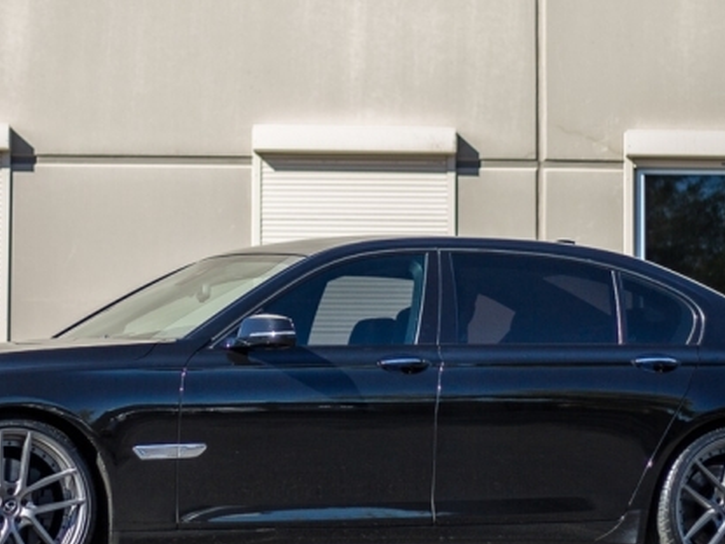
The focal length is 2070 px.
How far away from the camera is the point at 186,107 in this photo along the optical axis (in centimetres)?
1433

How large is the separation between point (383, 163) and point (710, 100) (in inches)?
93.6

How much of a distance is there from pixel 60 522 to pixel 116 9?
6.82m

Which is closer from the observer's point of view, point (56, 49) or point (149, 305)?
point (149, 305)

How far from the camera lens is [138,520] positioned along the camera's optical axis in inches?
322

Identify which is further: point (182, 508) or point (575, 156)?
point (575, 156)

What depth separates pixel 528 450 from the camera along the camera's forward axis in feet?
28.5

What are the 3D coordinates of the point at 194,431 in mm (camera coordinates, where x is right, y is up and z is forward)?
(-670, -635, 8278)

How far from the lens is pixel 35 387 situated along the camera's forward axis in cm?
810

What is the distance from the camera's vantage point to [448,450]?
859 centimetres

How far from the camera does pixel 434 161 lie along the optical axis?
1448cm

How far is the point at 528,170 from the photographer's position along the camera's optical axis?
47.9ft

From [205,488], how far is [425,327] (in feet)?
3.94

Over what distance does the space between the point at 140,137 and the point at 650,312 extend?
596 cm

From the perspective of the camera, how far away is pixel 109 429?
8.17 m

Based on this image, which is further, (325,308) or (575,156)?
(575,156)

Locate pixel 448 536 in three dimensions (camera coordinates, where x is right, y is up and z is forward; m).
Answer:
(0.35, -1.09, 8.59)

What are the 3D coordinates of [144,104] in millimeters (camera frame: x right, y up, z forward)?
(-1511, 1160, 14305)

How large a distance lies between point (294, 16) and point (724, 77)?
3.09 meters

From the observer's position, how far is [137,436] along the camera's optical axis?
8210 millimetres

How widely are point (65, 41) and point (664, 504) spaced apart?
6.90 metres
